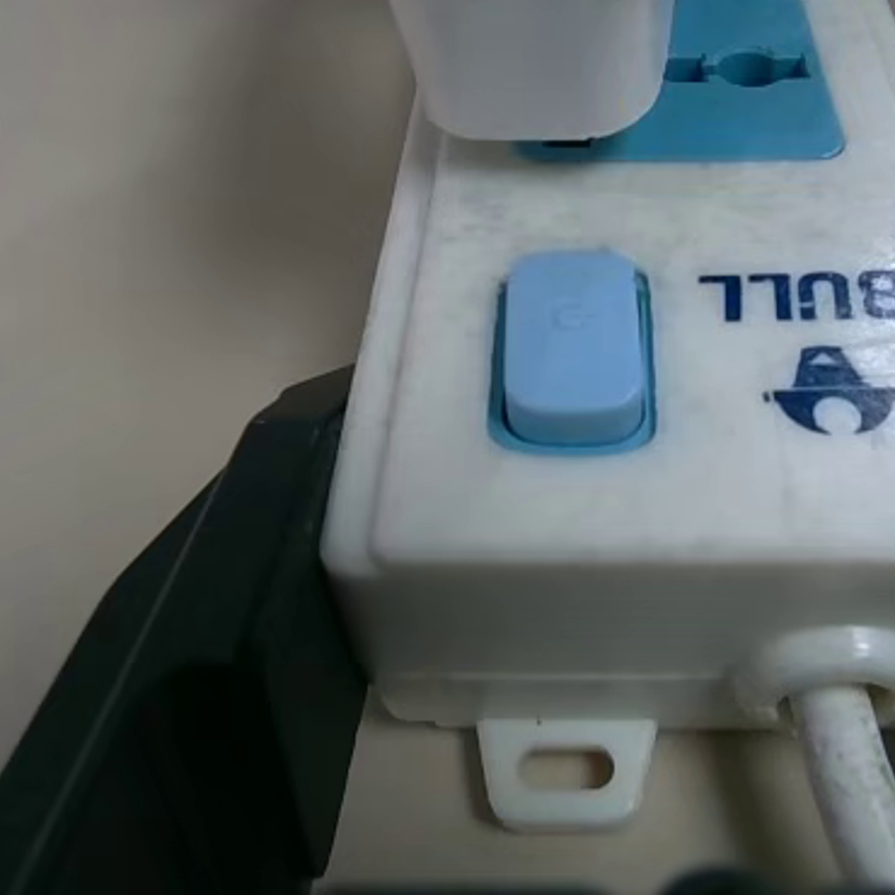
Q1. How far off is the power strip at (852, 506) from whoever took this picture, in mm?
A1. 69 millimetres

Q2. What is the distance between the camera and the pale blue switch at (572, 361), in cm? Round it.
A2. 8 centimetres

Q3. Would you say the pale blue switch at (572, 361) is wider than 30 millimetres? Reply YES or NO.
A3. NO

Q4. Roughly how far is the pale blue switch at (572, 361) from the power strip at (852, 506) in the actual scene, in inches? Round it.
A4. 1 inch

